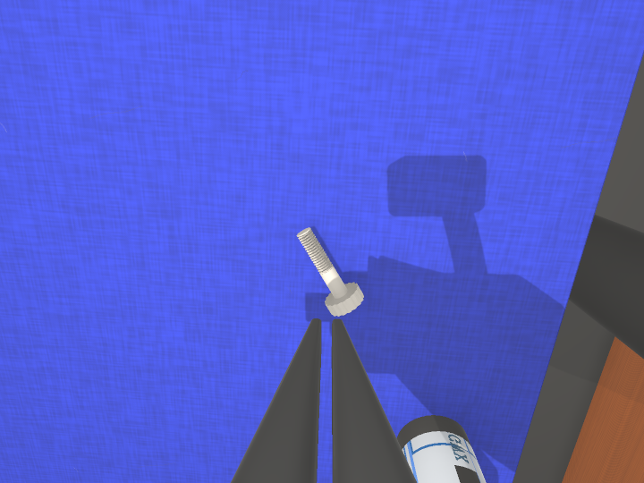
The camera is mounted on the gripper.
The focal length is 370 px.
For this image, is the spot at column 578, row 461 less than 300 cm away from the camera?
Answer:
Yes.
